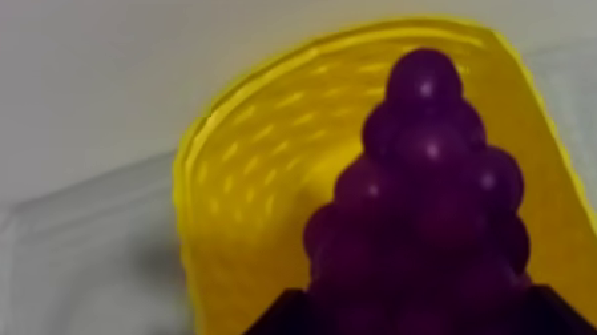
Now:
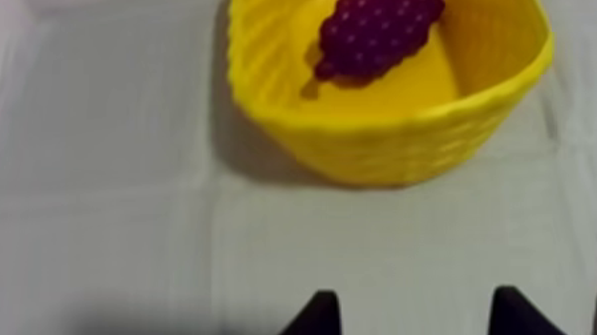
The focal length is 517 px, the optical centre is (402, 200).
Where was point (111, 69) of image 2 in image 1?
[91, 290]
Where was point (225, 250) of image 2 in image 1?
out of view
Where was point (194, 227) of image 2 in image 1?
out of view
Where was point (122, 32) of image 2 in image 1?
[90, 235]
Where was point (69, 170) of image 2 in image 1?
out of view
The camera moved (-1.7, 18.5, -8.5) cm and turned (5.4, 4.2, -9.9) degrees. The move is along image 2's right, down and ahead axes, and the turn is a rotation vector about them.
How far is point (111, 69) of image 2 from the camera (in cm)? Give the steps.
In image 1: (91, 290)
Lens distortion: too large to triangulate
Estimated depth: about 42.4 cm
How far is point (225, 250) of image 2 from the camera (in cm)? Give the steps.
In image 1: out of view, so can't triangulate
Estimated depth: about 35.5 cm
